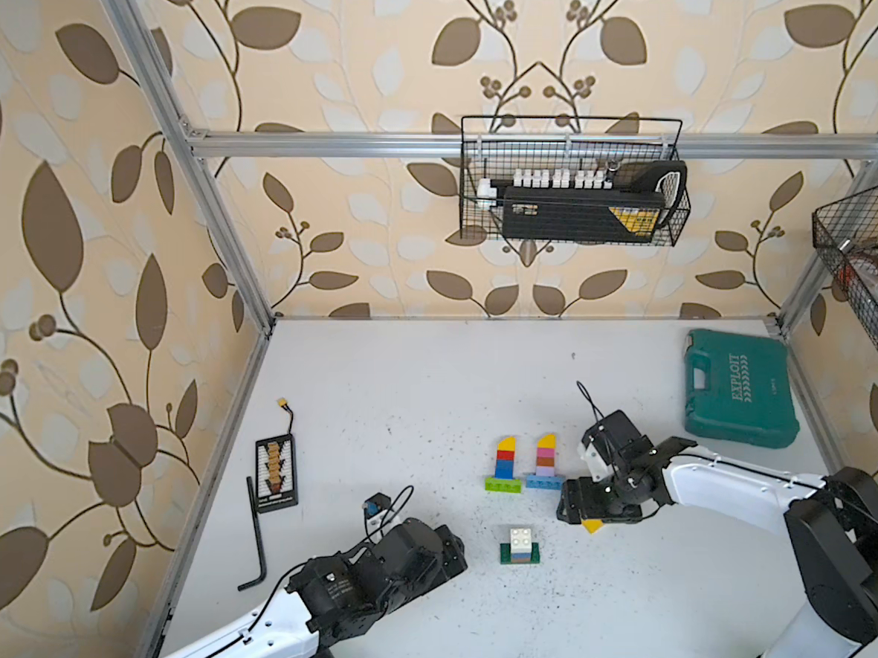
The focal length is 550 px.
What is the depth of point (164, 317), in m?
0.913
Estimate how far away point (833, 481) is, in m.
0.508
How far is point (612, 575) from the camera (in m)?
0.876
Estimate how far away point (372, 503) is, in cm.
75.1
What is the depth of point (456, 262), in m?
1.135
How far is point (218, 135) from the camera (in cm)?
92.7
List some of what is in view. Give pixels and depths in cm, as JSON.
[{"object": "dark green lego brick", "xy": [535, 557], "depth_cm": 88.4}, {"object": "lime green lego brick", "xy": [491, 485], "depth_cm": 95.7}, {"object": "black hex key", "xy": [253, 508], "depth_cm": 94.1}, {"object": "black bit holder card", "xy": [275, 459], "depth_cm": 99.1}, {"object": "black box in basket", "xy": [629, 208], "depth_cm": 84.3}, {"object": "green tool case", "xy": [738, 386], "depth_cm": 104.0}]
